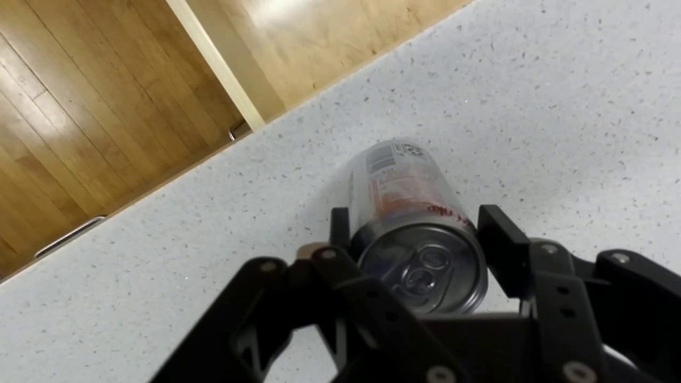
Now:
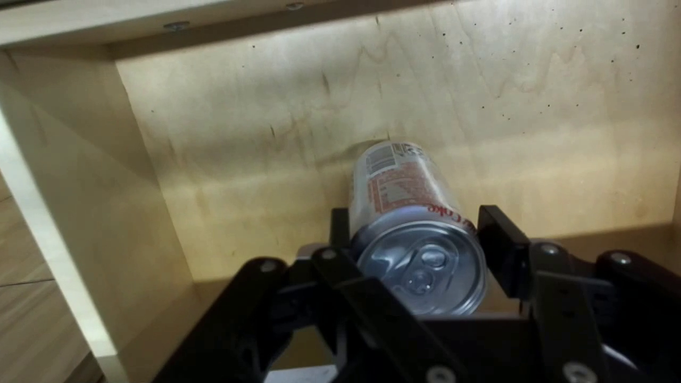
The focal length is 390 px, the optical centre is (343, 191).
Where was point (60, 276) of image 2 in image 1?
[233, 83]
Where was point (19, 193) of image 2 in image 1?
[196, 29]
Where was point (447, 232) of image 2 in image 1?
moved
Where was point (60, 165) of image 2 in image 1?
[210, 13]
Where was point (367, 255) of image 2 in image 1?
moved
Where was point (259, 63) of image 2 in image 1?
out of view
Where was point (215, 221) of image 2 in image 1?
[306, 66]
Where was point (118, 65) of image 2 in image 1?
out of view
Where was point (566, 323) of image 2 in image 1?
on the gripper
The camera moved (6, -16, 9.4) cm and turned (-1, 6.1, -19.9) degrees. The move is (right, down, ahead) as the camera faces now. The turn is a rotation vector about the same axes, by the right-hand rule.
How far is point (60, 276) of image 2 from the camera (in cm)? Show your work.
In image 1: (233, 83)
Lens distortion: small
Without the rotation = (233, 83) rotated by (1, -6.1, 19.9) degrees = (234, 33)
Disparity in y = 33 − 276 = -243 px
Pixels from centre = 33 − 191 = -158 px
Depth = (focal length × move down − pixels from centre × move ahead) / disparity = (390 × (-16) − (-158) × 9.4) / (-243) = (-6240 − (-1485.2)) / (-243) = -4754.8 / (-243) = 19.6 cm
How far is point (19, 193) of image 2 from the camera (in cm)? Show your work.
In image 1: (196, 29)
Lens distortion: small
Without the rotation = (196, 29) rotated by (1, -6.1, 19.9) degrees = (216, -35)
Disparity in y = -35 − 193 = -228 px
Pixels from centre = -35 − 191 = -226 px
Depth = (focal length × move down − pixels from centre × move ahead) / disparity = (390 × (-16) − (-226) × 9.4) / (-228) = (-6240 − (-2124.4)) / (-228) = -4115.6 / (-228) = 18.1 cm
